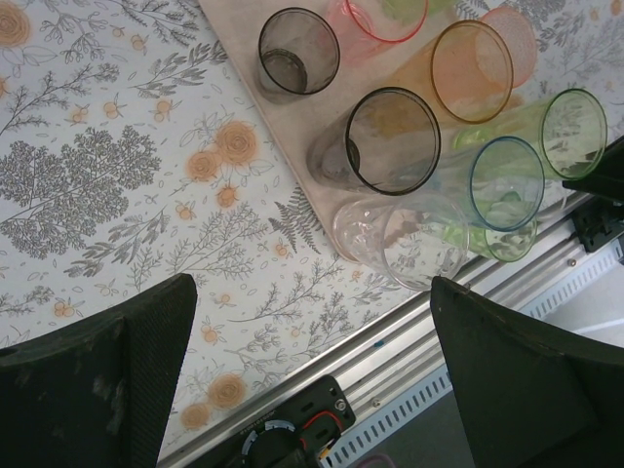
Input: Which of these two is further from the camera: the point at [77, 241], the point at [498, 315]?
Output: point at [77, 241]
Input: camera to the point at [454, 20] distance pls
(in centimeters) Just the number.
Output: 45.7
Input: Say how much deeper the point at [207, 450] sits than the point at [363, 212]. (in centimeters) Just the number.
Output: 6.5
